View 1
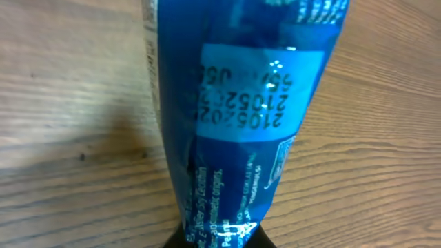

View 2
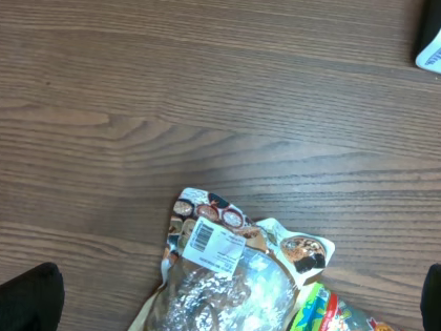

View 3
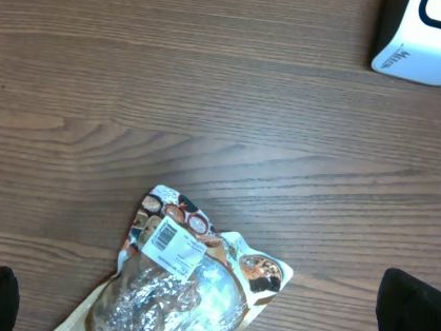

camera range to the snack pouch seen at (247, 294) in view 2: 301 millimetres
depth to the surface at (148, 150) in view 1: 170 millimetres
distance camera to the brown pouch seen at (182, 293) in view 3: 304 millimetres
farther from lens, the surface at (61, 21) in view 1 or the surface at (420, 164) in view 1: The surface at (420, 164) in view 1
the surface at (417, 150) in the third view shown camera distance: 372 millimetres
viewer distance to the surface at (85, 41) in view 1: 161 millimetres
